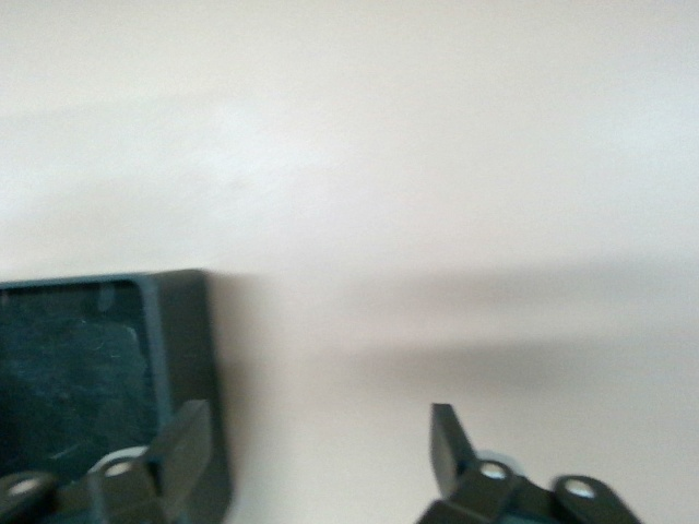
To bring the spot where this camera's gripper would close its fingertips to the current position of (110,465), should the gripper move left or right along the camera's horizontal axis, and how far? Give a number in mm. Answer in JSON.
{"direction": "left", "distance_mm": 53}

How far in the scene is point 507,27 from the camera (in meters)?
0.317

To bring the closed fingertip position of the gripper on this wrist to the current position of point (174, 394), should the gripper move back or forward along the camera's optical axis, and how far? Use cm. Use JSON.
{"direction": "forward", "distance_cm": 12.3}

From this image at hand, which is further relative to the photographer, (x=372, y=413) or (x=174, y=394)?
(x=372, y=413)

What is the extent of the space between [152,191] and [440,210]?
0.242m

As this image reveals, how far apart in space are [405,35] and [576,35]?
0.127 metres

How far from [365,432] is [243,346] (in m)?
0.129

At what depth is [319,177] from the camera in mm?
343

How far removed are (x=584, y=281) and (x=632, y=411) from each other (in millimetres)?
114

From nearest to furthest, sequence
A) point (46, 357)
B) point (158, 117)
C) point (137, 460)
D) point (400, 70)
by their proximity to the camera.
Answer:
point (137, 460) < point (400, 70) < point (158, 117) < point (46, 357)

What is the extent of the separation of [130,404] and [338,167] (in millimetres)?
274

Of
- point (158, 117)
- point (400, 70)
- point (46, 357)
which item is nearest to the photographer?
point (400, 70)

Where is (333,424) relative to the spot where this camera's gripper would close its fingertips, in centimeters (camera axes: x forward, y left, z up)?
(20.0, 0.5, -7.9)

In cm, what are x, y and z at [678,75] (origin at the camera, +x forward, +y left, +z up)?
(30.9, -24.1, 13.9)

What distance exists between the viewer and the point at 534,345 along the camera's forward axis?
34.0cm

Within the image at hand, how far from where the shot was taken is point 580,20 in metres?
0.312

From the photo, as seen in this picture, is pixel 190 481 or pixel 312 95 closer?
pixel 190 481

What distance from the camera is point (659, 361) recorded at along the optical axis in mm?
331

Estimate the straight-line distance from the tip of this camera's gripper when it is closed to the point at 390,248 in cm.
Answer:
19.8

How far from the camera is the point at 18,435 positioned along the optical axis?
0.386m

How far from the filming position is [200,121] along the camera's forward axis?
1.140ft

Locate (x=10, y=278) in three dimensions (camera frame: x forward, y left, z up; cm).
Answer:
(37.9, 31.0, -1.4)

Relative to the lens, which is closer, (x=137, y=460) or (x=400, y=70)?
(x=137, y=460)

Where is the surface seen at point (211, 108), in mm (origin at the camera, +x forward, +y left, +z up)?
(346, 116, 128)

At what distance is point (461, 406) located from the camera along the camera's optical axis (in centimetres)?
35.1

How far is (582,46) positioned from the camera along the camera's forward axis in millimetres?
313

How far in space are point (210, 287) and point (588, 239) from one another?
310 mm
